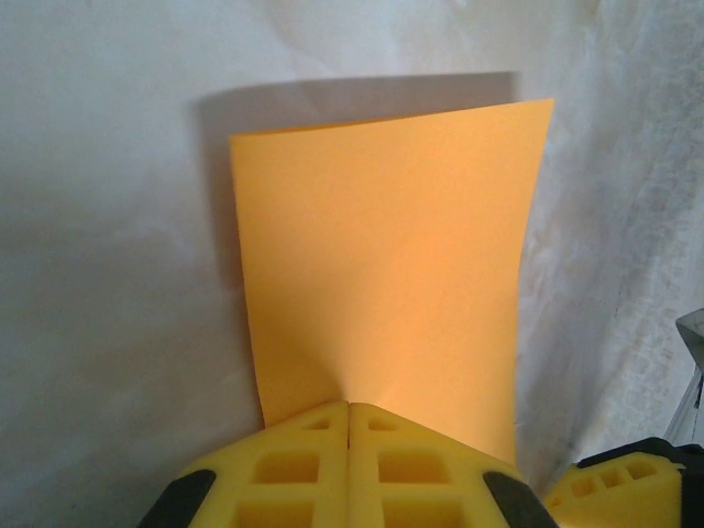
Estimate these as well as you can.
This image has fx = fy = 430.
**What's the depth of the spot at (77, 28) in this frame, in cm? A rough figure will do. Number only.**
5

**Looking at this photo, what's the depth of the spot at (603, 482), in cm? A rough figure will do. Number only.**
18

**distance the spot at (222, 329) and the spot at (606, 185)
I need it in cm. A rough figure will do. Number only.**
18

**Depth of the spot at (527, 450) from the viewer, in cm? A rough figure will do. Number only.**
18

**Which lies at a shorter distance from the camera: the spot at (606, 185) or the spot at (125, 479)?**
spot at (125, 479)

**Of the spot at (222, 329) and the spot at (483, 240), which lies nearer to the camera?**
spot at (222, 329)

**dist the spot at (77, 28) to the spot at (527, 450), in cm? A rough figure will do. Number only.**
20

